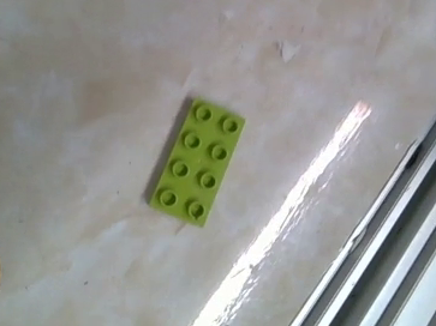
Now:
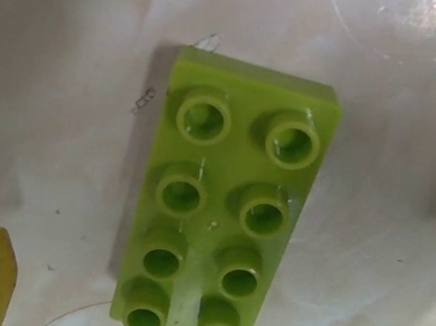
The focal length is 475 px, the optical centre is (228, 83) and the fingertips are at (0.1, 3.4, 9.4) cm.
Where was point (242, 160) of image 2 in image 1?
[214, 131]
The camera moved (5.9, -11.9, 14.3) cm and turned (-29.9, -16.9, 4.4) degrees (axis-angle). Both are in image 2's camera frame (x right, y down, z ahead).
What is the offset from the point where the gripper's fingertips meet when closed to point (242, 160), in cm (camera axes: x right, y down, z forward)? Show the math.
Match in image 1: (214, 131)
Lens distortion: small
Corrected for the turn = (214, 131) rotated by (29.9, 16.9, -4.4) degrees = (360, -140)
Parallax in y = -140 - 160 = -300 px
Pixels from centre = -140 - 83 = -223 px
Depth = (focal length * move down - pixels from centre * move ahead) / parallax = (475 * (-11.9) - (-223) * 14.3) / (-300) = (-5652.5 - (-3188.9)) / (-300) = -2463.6 / (-300) = 8.2 cm
Right of the camera = (x - centre x) * depth / focal length = (242 - 228) * 8.2 / 475 = 0.2 cm
Down from the camera = (y - centre y) * depth / focal length = (160 - 83) * 8.2 / 475 = 1.3 cm
From the fingertips = (right, down, depth) - fingertips = (0.2, 1.3, 8.2) - (0.1, 3.4, 9.4) = (0.1, -2.1, -1.2) cm
Would the fingertips close on that exact spot? no
